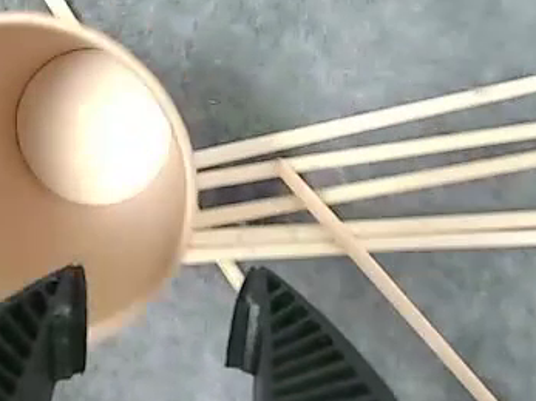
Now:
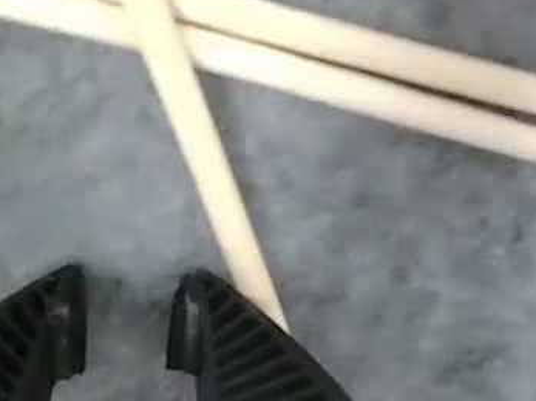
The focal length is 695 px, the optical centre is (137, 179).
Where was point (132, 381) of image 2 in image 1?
[419, 398]
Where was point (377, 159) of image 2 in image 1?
[497, 260]
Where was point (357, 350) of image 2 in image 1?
[524, 353]
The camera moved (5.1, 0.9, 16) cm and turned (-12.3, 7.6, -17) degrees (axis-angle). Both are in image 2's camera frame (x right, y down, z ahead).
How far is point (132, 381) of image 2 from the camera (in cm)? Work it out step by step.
Match in image 1: (419, 398)
Lens distortion: small
Corrected for the turn = (419, 398) rotated by (12.3, -7.6, 17) degrees = (258, 292)
Shift in x = 258 - 132 = 126 px
Pixels from centre = 258 - 137 = 121 px
Depth = (focal length * move right - pixels from centre * move ahead) / shift = (695 * 5.1 - 121 * 16) / 126 = (3544.5 - 1936) / 126 = 1608.5 / 126 = 12.8 cm
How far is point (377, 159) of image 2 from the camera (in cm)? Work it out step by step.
Match in image 1: (497, 260)
Lens distortion: small
Corrected for the turn = (497, 260) rotated by (12.3, -7.6, 17) degrees = (369, 194)
Shift in y = 194 - 159 = 35 px
Pixels from centre = 194 - 179 = 15 px
Depth = (focal length * move down - pixels from centre * move ahead) / shift = (695 * 0.9 - 15 * 16) / 35 = (625.5 - 240) / 35 = 385.5 / 35 = 11.0 cm
